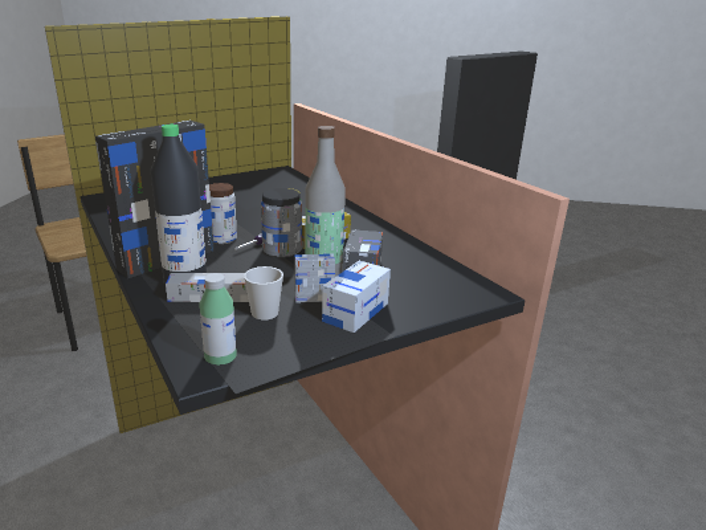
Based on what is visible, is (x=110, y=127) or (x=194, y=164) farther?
(x=110, y=127)

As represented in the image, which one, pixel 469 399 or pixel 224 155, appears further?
pixel 224 155

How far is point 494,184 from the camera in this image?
1183 millimetres

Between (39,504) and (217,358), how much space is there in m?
1.238

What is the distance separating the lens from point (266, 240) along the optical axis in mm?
1249

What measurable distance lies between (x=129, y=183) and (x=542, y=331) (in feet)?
7.055

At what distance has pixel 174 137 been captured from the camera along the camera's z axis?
3.319 feet

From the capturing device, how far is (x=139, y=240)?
1.133 m

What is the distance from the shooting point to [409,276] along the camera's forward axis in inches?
47.39

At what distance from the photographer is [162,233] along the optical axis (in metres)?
1.066

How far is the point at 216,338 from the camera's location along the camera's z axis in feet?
2.859

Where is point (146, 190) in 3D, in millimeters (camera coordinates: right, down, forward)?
(-408, -149, 1109)

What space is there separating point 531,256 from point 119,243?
31.49 inches

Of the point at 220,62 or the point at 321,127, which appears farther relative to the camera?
the point at 220,62

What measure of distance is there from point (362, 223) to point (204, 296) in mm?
671

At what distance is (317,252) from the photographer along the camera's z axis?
1.130m

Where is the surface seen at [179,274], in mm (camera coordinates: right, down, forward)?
(-333, 18, 1080)
